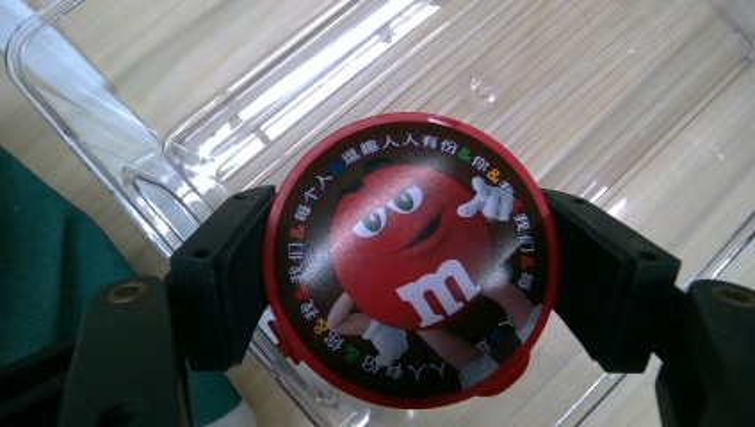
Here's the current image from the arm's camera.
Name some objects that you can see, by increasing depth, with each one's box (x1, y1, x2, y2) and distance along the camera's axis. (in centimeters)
1. green cloth: [0, 148, 240, 425]; 12.2 cm
2. clear plastic tray: [7, 0, 755, 425]; 18.7 cm

